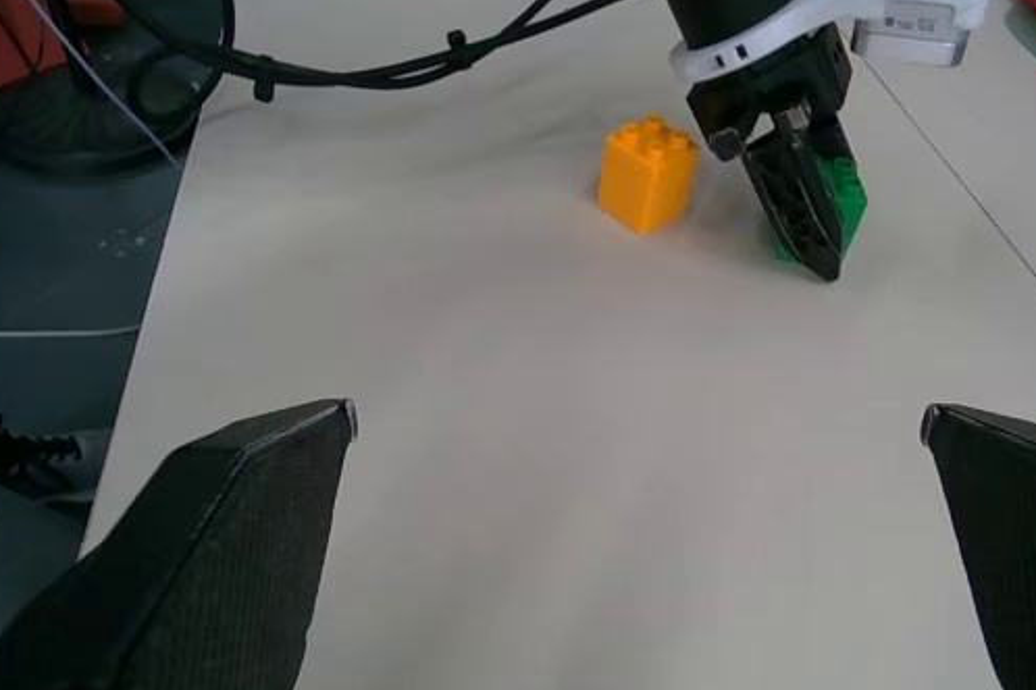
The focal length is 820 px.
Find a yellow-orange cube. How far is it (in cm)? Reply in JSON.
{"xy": [650, 169], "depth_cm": 35.2}
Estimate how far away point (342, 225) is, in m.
0.358
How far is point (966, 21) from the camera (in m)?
0.301
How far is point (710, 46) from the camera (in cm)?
31.4
